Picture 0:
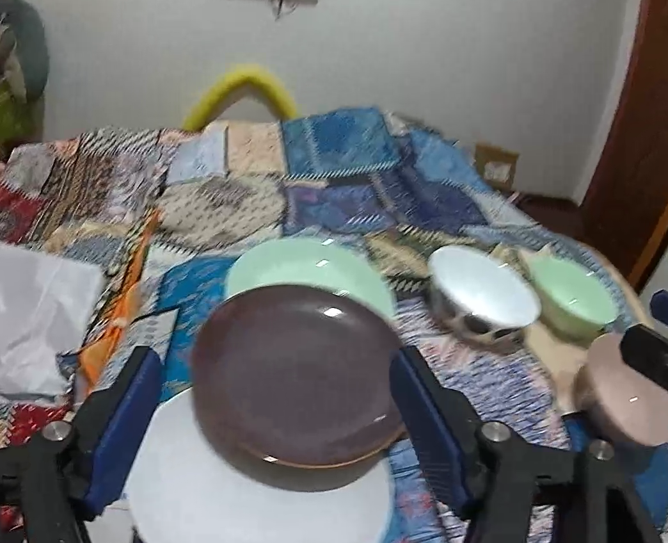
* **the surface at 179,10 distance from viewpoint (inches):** 46.4
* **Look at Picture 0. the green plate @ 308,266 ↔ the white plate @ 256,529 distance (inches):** 11.8
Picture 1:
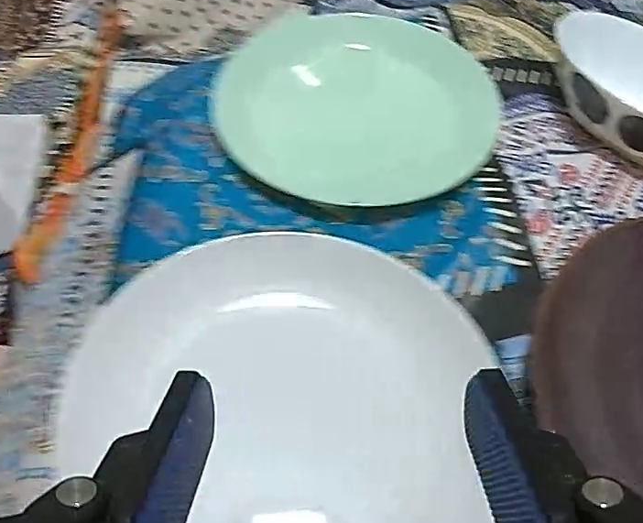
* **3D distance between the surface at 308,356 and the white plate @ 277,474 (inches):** 2.2
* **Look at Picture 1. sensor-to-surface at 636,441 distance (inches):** 8.0
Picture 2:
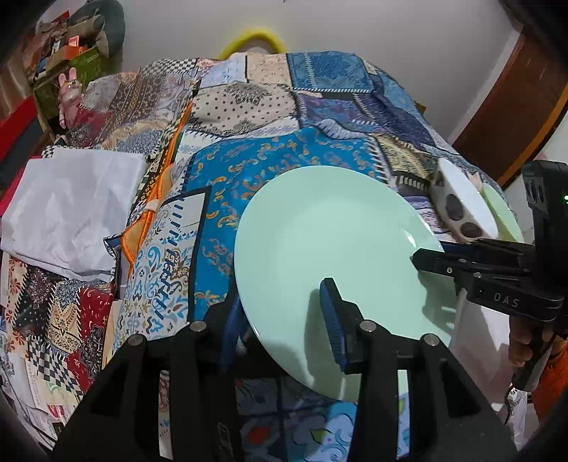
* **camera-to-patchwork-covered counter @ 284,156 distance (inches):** 9.0
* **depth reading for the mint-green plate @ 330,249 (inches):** 5.6
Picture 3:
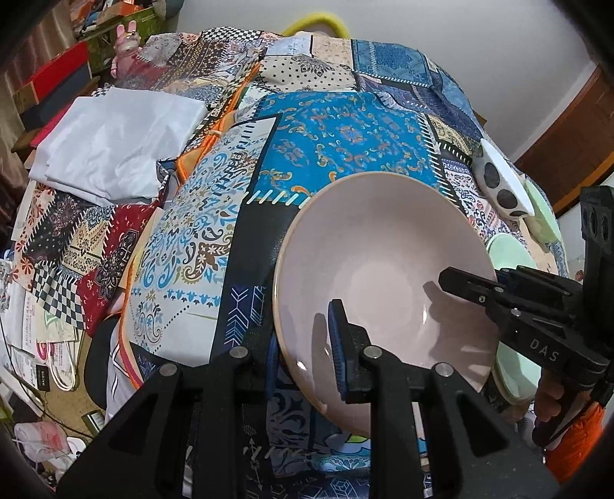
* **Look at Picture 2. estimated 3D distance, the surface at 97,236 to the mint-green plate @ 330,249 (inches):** 15.4
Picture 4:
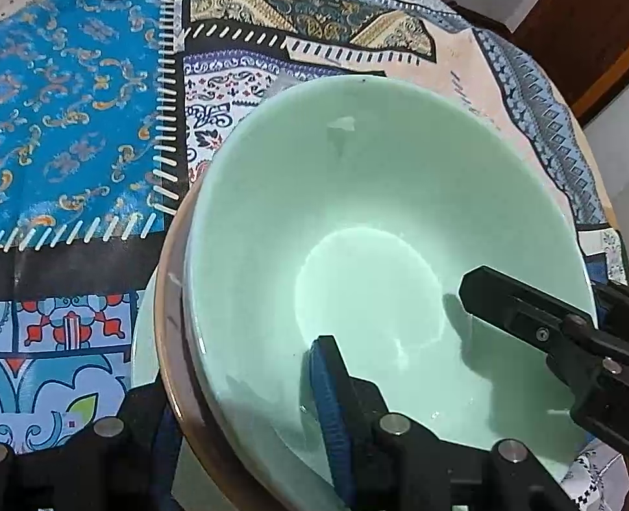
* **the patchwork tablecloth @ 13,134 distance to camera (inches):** 7.3
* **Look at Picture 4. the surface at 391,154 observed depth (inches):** 5.8
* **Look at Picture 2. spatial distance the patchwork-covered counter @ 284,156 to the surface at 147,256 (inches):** 7.0
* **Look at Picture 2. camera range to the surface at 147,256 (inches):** 7.4
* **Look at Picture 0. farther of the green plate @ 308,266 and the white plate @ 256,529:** green plate
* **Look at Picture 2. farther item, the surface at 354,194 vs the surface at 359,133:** surface at 359,133
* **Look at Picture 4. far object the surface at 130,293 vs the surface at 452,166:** surface at 130,293
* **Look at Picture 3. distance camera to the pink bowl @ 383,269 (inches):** 6.1
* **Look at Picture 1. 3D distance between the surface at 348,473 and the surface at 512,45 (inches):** 12.1
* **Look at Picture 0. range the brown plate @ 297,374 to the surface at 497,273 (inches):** 11.5
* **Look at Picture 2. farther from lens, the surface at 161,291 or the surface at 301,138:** surface at 301,138
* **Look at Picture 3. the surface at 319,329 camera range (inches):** 4.6
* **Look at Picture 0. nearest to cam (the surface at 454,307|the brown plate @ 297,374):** brown plate @ 297,374
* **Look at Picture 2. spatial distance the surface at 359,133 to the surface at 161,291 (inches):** 13.2
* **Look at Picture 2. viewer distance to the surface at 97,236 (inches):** 11.1
